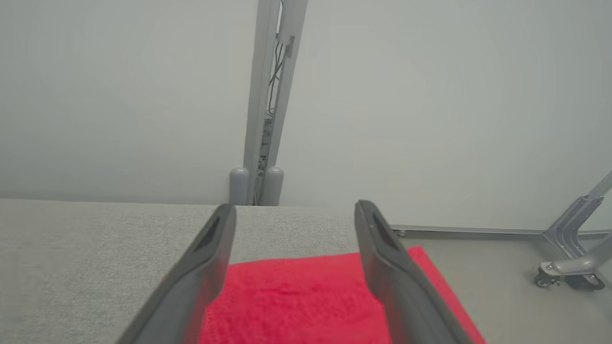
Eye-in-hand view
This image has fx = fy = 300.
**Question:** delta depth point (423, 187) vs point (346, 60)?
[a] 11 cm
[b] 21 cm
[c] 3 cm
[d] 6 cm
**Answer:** [b]

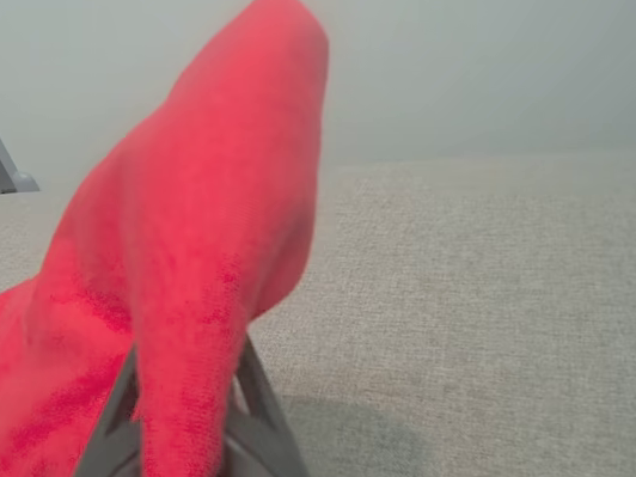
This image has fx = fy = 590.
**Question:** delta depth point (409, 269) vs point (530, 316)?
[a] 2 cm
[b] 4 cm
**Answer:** [b]

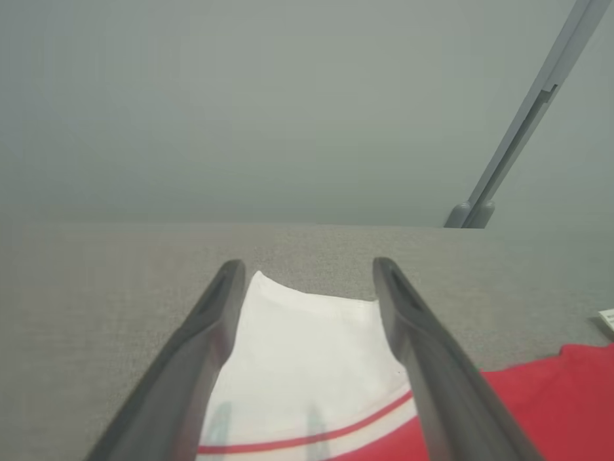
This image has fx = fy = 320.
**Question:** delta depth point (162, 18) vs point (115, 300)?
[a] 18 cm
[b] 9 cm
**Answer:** [a]

